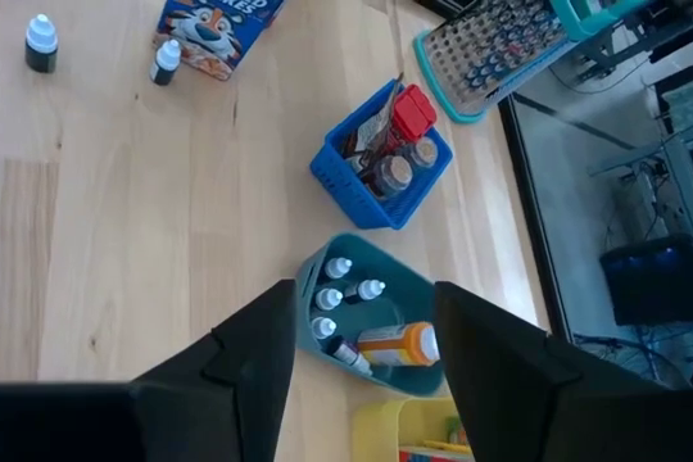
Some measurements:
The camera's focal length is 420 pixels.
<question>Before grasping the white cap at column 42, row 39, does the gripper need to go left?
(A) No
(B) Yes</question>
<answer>B</answer>
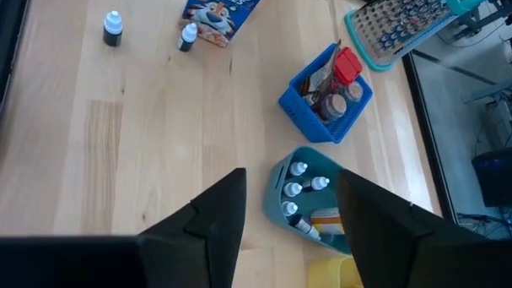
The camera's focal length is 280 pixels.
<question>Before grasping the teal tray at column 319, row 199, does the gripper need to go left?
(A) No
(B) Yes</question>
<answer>A</answer>
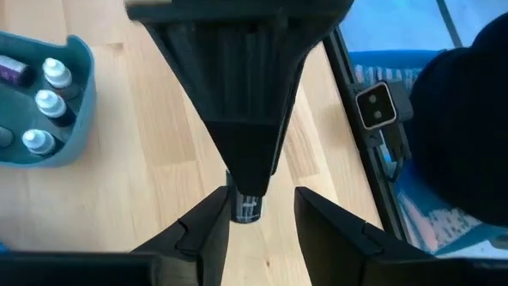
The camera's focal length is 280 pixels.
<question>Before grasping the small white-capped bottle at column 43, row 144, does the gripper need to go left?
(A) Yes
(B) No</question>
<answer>A</answer>
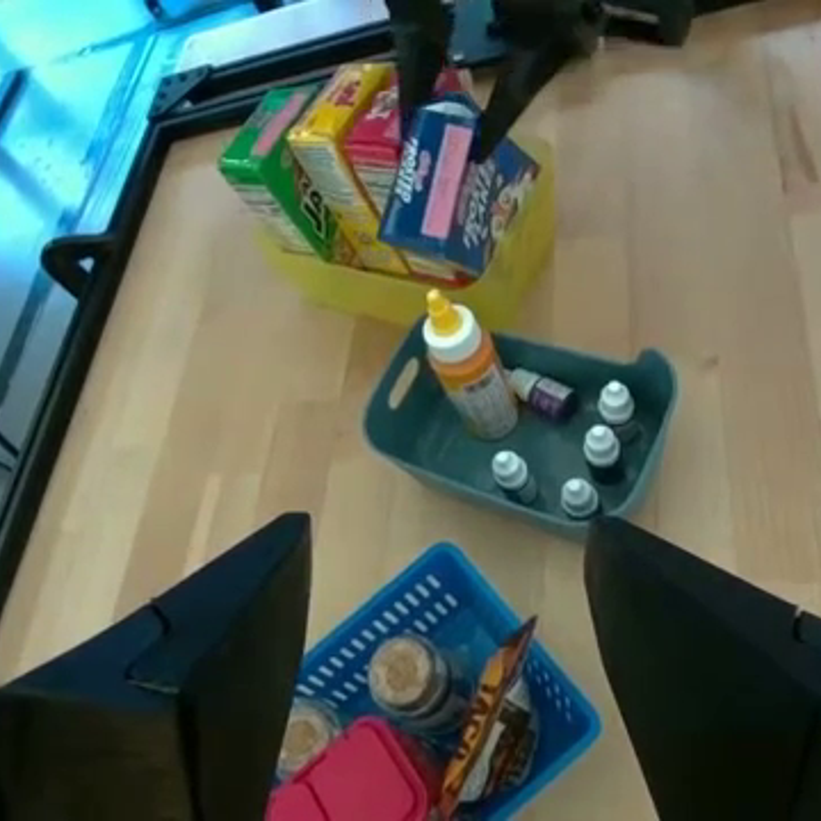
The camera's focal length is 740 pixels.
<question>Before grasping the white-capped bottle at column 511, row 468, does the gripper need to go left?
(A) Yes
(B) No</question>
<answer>B</answer>
